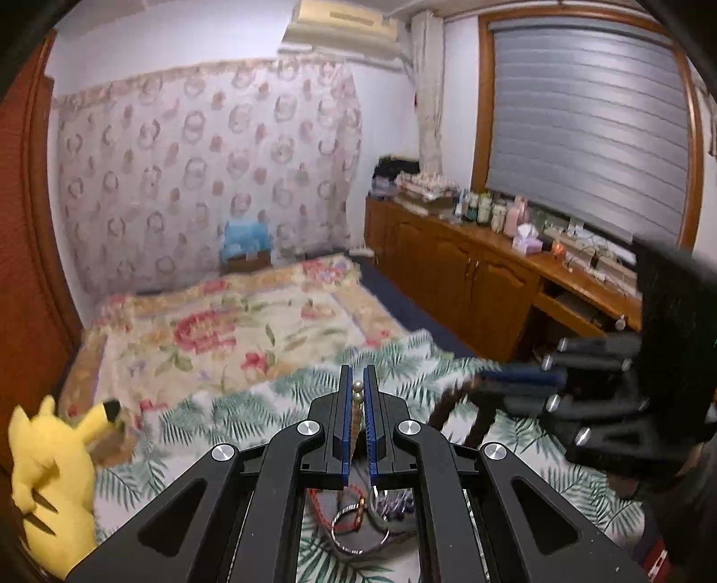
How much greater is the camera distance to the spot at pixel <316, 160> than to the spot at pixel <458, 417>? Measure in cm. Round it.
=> ~143 cm
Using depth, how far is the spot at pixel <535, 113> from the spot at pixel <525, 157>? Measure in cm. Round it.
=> ~32 cm
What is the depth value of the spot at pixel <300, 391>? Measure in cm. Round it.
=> ~71 cm
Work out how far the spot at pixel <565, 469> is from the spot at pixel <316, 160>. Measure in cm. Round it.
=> ~209 cm
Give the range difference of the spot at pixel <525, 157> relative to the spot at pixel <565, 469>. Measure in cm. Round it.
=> ~105 cm
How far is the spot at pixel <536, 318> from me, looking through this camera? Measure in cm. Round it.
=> ~118 cm
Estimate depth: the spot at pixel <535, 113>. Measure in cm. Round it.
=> ~112 cm
